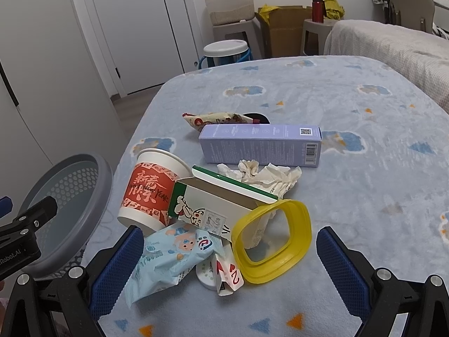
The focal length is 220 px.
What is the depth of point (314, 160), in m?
0.255
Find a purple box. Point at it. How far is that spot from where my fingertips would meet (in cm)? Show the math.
Where the fingertips would meet: at (232, 227), depth ≈ 12.9 cm
Purple box: at (287, 145), depth ≈ 24.8 cm
Forward = object depth − fingertip depth = 24.8 − 12.9 = 11.9 cm
Right of the fingertips ≈ 6.6 cm
Down from the fingertips ≈ -6.3 cm
Distance = √(forward² + right² + down²) = √(11.9² + 6.6² + (-6.3)²) = 15.0 cm
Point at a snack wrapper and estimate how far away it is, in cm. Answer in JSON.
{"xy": [176, 248], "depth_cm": 18.1}
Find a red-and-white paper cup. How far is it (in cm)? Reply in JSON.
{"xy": [145, 204], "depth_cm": 19.7}
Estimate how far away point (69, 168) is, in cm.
37.6
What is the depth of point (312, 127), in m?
0.250
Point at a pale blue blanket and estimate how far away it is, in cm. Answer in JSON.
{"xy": [405, 188], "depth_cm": 20.8}
